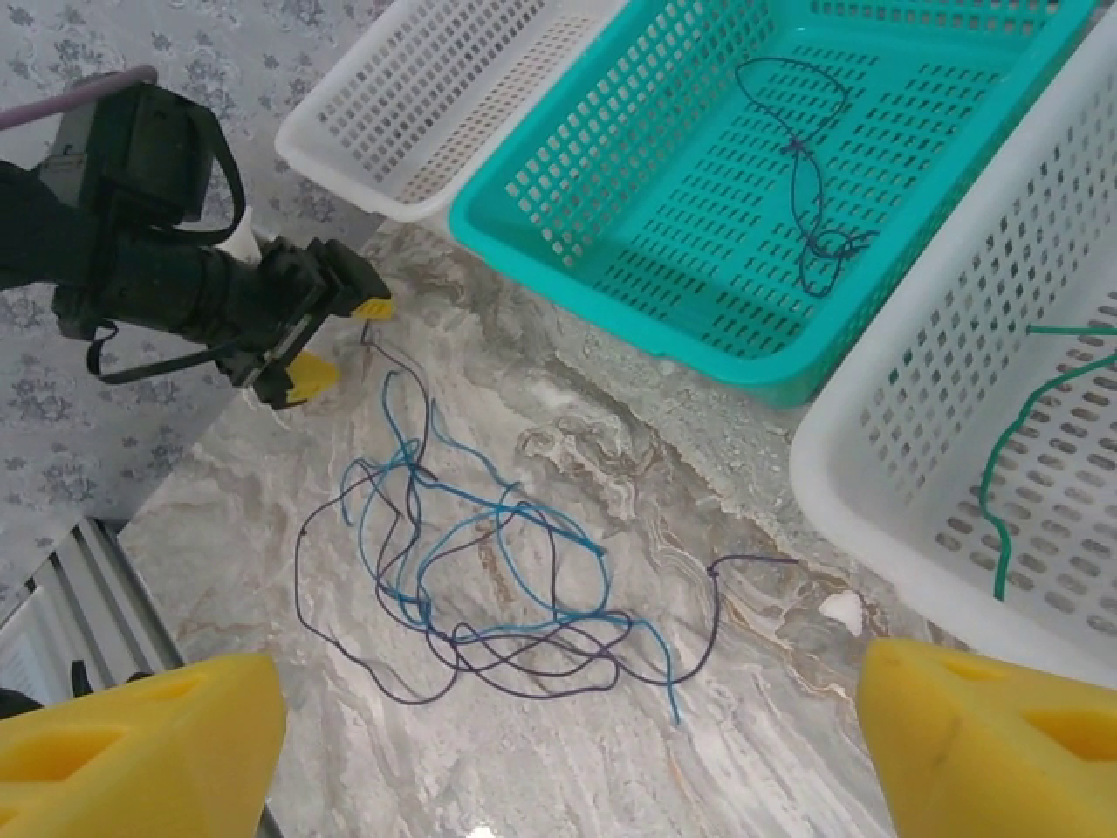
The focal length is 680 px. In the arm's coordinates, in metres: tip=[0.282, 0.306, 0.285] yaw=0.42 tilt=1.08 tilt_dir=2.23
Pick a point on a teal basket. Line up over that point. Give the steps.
Teal basket: pixel (611, 227)
Where the gripper would land: (818, 804)
Gap right in the picture ≈ -0.061 m
Gap up in the picture ≈ 0.369 m
Picture right, in the arm's axes = (cos(yaw), sin(yaw)) = (cos(0.42), sin(0.42)) = (0.913, 0.408)
Picture up, in the arm's axes = (-sin(yaw), cos(yaw)) = (-0.408, 0.913)
Move = gap right × picture right + gap up × picture up = -0.061 × (0.913, 0.408) + 0.369 × (-0.408, 0.913) = (-0.206, 0.312) m
Target = tip + move = (0.282, 0.306) + (-0.206, 0.312) = (0.076, 0.618) m
Length of the move = √((-0.206)² + 0.312²) = 0.374 m
Already lined up (within 0.02 m)? 0.374 ≥ 0.02, so no
